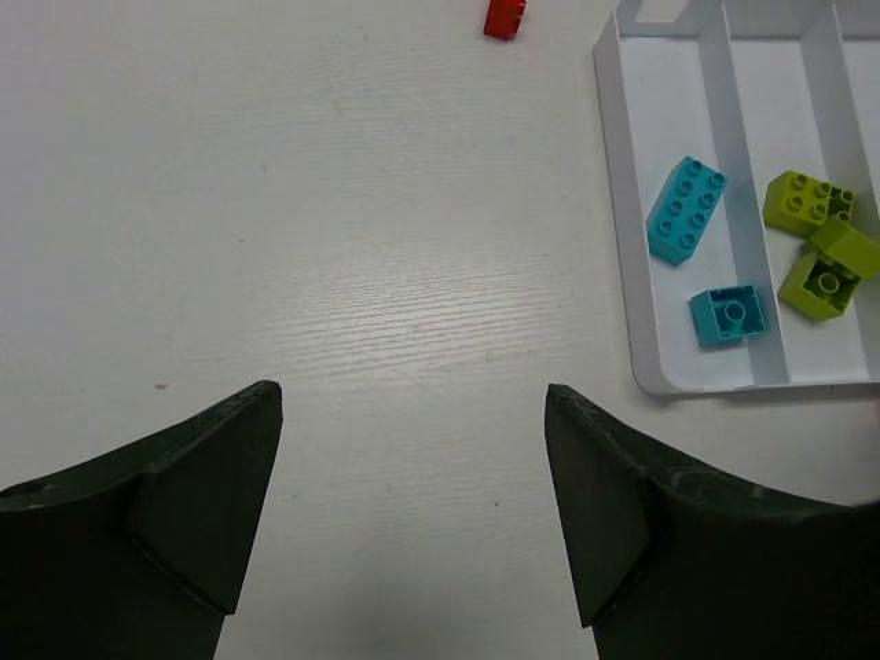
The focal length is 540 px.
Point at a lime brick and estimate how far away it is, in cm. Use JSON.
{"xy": [820, 288], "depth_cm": 33.4}
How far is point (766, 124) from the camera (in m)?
0.38
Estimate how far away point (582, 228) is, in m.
0.36
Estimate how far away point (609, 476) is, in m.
0.09
